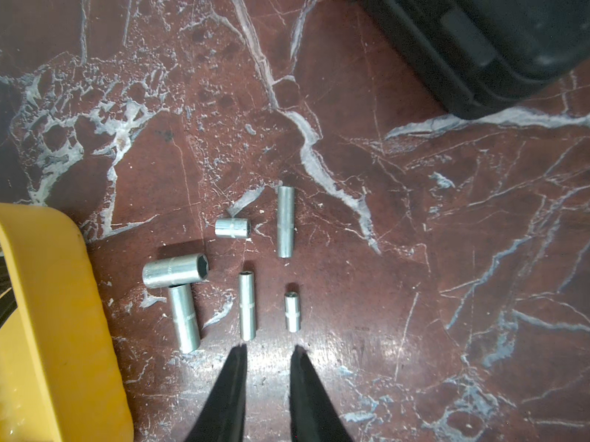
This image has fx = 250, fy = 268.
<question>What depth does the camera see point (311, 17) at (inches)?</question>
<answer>Roughly 6.9 inches.</answer>
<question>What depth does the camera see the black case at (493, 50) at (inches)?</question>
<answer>Roughly 4.6 inches.</answer>
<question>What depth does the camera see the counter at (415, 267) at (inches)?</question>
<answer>Roughly 7.1 inches.</answer>
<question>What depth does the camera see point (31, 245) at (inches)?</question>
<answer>Roughly 5.8 inches.</answer>
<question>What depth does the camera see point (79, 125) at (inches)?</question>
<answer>Roughly 7.6 inches.</answer>
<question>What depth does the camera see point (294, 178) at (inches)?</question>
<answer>Roughly 7.2 inches.</answer>
